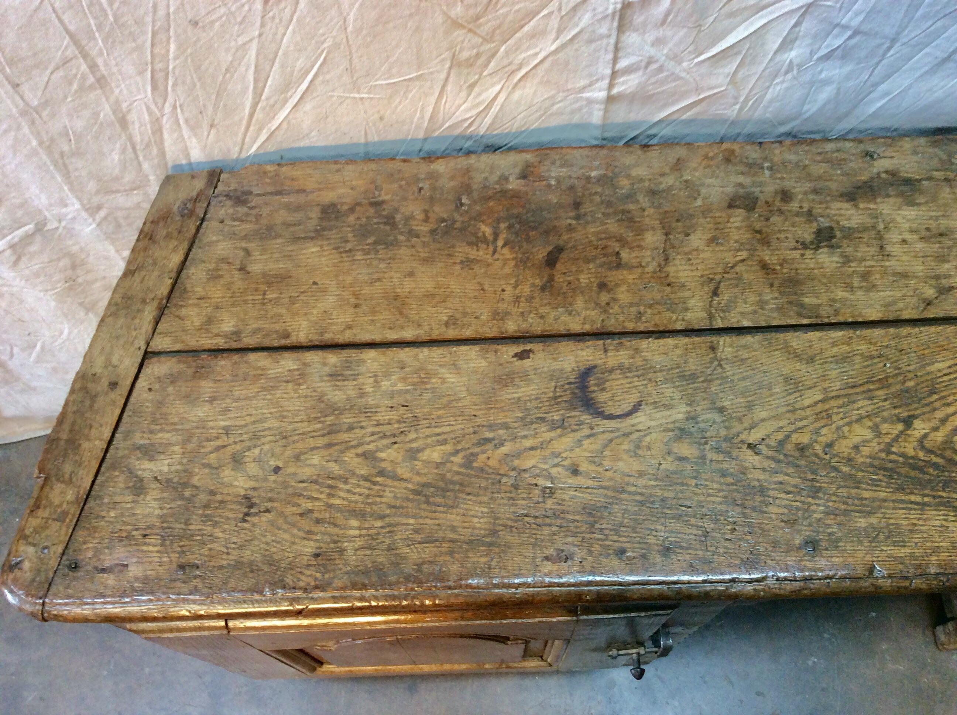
| the metal drawer latch at x=644, y=651 depth | 86 centimeters |
| Euclidean distance the drawer front at x=456, y=642 to the metal drawer latch at x=644, y=651 | 21 centimeters |
| length (the drawer front at x=456, y=642) | 49 centimeters |
